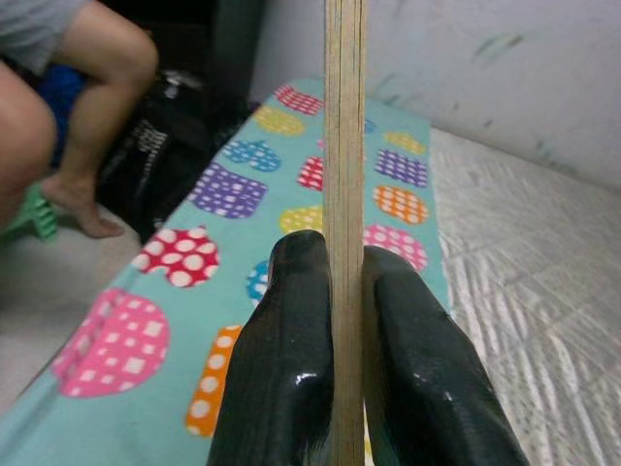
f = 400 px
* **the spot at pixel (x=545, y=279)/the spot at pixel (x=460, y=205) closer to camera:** the spot at pixel (x=545, y=279)
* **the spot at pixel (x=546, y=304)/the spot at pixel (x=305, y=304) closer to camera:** the spot at pixel (x=305, y=304)
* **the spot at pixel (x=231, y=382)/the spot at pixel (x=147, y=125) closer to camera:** the spot at pixel (x=231, y=382)
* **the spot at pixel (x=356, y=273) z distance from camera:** 9.1cm
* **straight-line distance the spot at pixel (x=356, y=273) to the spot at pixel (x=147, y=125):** 106.1cm
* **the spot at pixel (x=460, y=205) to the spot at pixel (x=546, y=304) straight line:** 29.1cm
